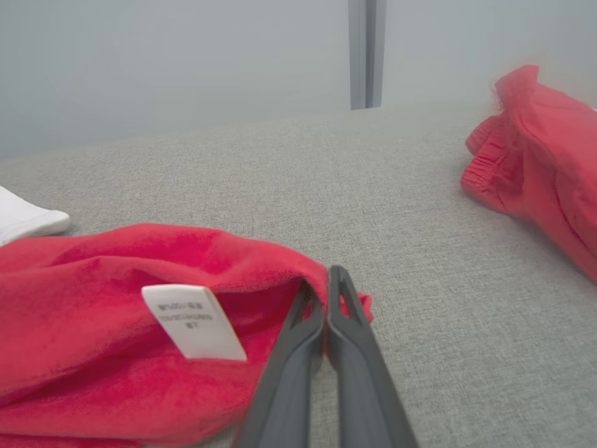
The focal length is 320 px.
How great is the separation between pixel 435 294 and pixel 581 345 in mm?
65

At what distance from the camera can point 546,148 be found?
0.503 ft

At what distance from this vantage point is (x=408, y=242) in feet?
0.605

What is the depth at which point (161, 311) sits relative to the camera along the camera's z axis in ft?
0.303

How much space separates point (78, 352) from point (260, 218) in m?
0.128

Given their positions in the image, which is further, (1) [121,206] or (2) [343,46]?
(2) [343,46]

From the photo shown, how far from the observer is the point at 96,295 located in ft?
0.360

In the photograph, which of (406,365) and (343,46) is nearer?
(406,365)

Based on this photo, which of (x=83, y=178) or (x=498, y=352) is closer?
(x=498, y=352)

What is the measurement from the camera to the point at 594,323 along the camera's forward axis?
133mm

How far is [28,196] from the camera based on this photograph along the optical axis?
27.8 centimetres

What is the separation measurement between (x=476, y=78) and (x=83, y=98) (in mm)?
759

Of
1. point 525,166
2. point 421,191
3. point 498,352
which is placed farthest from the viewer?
point 421,191

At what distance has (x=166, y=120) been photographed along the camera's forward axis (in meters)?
0.664

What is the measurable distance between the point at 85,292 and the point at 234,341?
0.181 ft

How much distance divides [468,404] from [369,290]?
6.6 cm

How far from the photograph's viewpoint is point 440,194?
218 mm

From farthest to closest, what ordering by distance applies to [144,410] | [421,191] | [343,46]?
[343,46]
[421,191]
[144,410]

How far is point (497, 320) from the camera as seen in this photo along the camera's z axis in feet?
0.459

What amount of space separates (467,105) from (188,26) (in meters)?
0.473

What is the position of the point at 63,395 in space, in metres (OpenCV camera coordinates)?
(-0.079, 0.058, 0.107)

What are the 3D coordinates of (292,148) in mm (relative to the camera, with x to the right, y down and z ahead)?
(-5, -67, 298)

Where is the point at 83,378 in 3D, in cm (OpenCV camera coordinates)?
(-7.3, 5.3, 10.9)
